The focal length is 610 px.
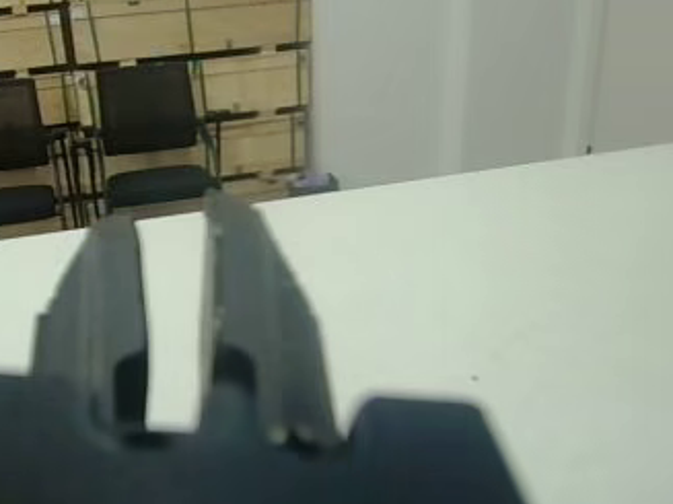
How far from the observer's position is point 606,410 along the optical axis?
0.325m

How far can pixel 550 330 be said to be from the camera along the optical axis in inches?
16.09

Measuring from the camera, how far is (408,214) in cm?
66.6

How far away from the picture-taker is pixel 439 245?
56.8cm

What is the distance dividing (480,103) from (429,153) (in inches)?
11.72

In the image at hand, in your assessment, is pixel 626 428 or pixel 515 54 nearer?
pixel 626 428

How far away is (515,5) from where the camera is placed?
2.868m

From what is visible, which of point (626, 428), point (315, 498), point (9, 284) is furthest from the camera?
point (9, 284)

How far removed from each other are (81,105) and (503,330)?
2878mm

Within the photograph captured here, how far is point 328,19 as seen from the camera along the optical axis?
9.552 feet

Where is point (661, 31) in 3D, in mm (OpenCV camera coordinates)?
(1190, -828, 2690)

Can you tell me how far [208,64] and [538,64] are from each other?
147.1 cm

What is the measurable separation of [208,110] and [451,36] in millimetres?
1147

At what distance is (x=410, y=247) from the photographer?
56.4cm

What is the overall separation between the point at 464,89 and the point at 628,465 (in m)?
2.842

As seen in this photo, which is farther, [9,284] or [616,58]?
[616,58]

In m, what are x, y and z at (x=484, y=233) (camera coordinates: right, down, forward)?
(0.127, -0.016, 0.592)

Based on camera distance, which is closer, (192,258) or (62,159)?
(192,258)

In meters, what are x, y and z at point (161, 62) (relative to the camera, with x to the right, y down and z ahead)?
(-0.831, -0.924, 2.868)

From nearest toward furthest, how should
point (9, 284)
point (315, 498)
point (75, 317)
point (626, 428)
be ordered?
point (315, 498)
point (75, 317)
point (626, 428)
point (9, 284)

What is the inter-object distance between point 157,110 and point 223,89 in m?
0.407

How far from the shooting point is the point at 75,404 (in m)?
0.057

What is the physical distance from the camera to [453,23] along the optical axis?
2.911 meters
